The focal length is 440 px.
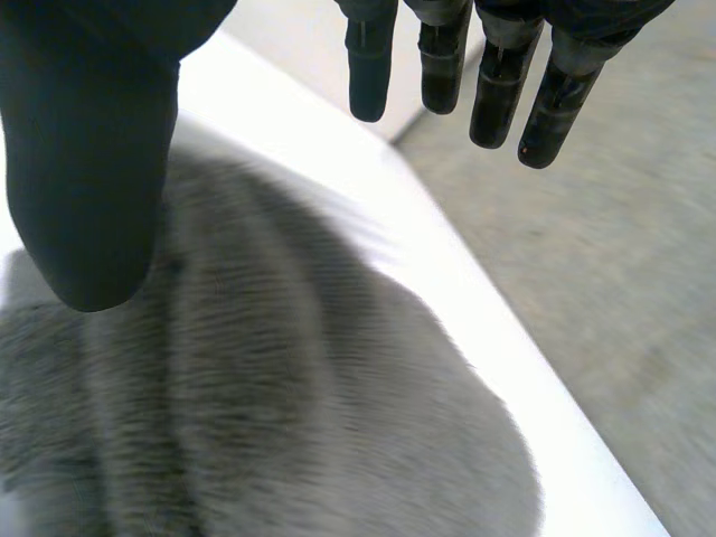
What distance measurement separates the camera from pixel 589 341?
0.590m

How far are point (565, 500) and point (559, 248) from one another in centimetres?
35.9

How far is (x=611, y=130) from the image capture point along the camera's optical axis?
631 mm

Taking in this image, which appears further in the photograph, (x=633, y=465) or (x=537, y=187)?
(x=537, y=187)

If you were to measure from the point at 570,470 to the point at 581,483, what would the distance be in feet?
0.050

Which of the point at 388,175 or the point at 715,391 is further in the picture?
the point at 388,175

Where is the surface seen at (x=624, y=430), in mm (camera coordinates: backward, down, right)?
(-540, 205, 335)

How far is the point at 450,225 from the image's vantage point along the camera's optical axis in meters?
0.774

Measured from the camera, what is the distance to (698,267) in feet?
1.729

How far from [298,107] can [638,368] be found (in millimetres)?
579

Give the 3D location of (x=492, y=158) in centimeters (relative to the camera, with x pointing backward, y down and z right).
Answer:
(-75.5, -18.3, 23.8)

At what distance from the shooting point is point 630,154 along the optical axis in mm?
608

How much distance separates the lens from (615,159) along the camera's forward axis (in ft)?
2.030

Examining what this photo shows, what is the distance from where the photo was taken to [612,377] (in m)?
0.562

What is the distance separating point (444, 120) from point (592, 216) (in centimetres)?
34.6

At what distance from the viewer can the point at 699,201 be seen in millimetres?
542

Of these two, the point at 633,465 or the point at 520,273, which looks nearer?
the point at 633,465

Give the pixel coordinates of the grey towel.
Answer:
(281, 425)
